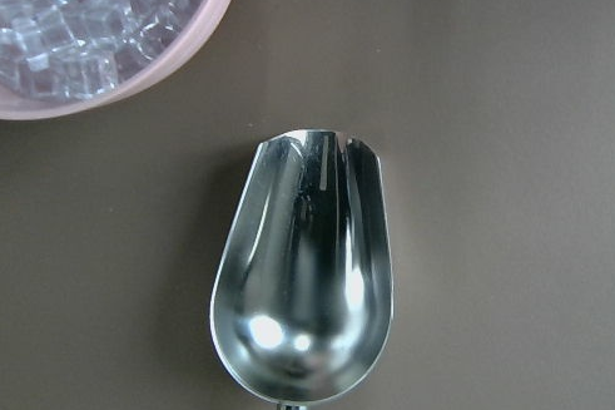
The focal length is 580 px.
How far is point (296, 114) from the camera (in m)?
0.349
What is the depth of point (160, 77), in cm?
27.9
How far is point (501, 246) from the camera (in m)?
0.346
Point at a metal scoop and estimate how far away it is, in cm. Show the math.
Location: (303, 291)
Edges: (213, 292), (391, 292)
Size in pixels = 391 - 213 = 178 px
Physical size ≈ 9.6 cm
Depth = focal length * physical size / size in pixels = 580 * 9.6 / 178 = 31.3 cm
